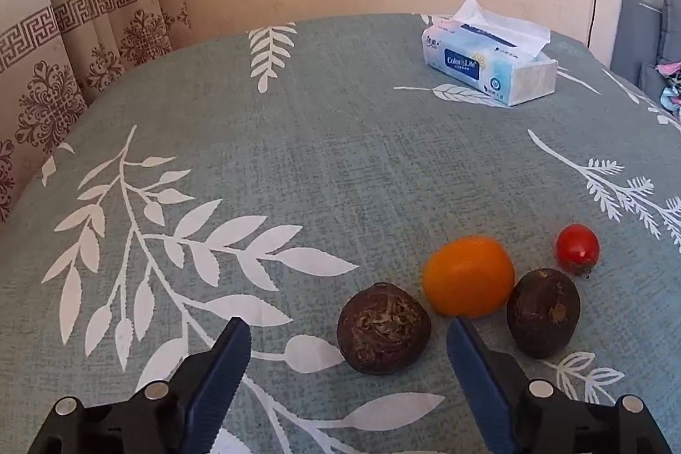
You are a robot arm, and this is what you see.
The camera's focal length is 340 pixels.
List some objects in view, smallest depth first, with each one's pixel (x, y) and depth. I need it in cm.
dark brown round fruit: [543, 310], 12.5 cm
dark brown round fruit: [382, 329], 13.0 cm
orange fruit: [470, 276], 13.4 cm
red cherry tomato: [577, 247], 15.3 cm
tissue pack: [492, 64], 26.6 cm

